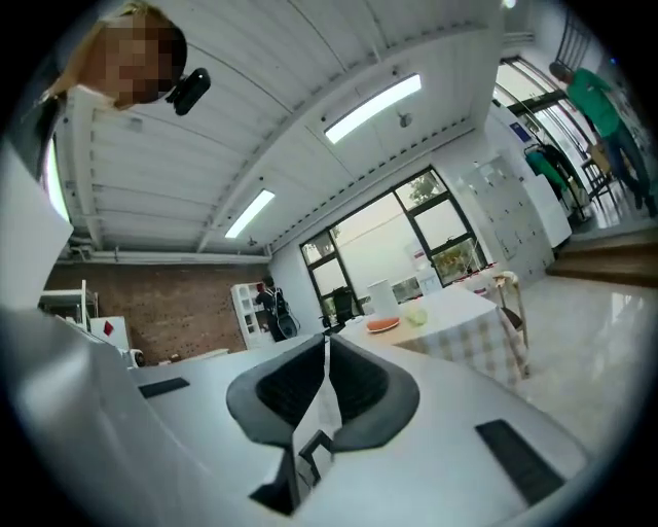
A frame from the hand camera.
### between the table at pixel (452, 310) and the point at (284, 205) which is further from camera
The point at (284, 205)

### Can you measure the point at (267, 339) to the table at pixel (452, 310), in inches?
124.0 in

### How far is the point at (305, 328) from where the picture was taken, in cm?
357.0 cm

